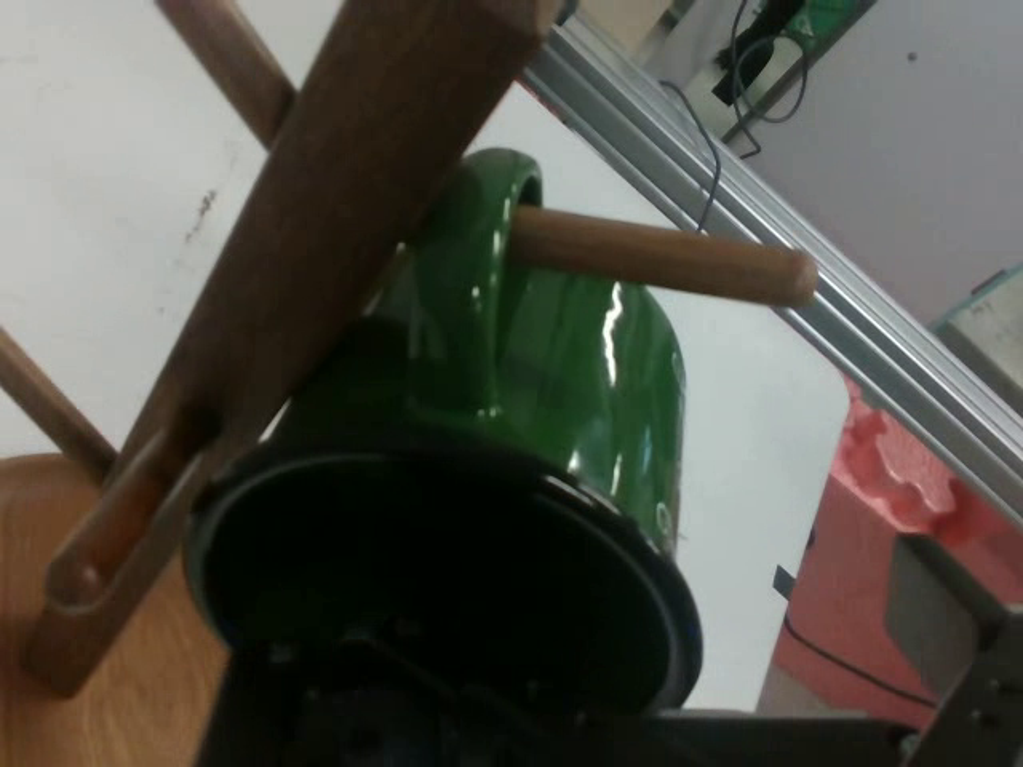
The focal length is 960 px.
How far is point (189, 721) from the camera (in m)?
0.35
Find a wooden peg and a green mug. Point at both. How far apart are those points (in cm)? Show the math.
Wooden peg: at (664, 254), depth ≈ 15.0 cm
Green mug: at (590, 360), depth ≈ 16.9 cm
Difference in the image plane ≈ 1.9 cm
Depth difference = 16.9 - 15.0 = 1.9 cm
Total distance = sqrt(difference in the image plane^2 + depth difference^2) = sqrt(1.9^2 + 1.9^2) = 2.7 cm
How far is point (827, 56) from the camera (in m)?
0.99
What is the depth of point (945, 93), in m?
0.97
